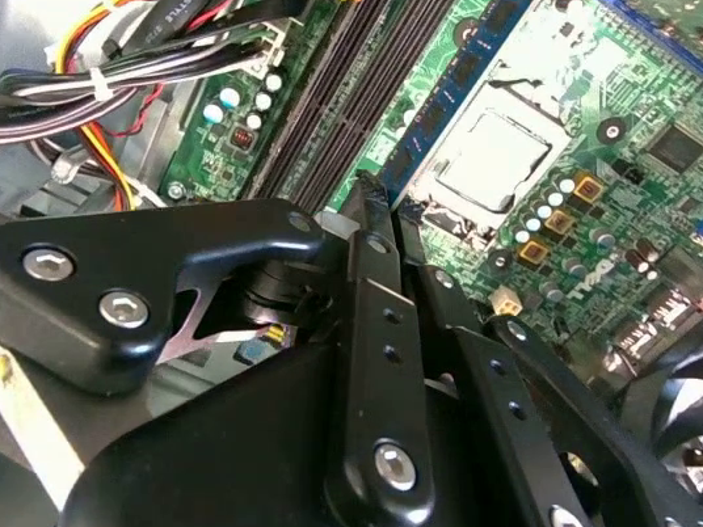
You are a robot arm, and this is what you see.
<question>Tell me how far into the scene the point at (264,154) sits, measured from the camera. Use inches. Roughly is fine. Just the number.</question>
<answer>9</answer>
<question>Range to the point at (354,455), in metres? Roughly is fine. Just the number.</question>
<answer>0.06</answer>
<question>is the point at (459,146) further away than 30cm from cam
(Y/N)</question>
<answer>N</answer>
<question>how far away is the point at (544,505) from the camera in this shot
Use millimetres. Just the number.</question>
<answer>68</answer>
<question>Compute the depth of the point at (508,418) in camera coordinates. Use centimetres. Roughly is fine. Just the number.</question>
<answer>8</answer>
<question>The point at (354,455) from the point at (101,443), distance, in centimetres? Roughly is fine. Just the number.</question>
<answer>3</answer>
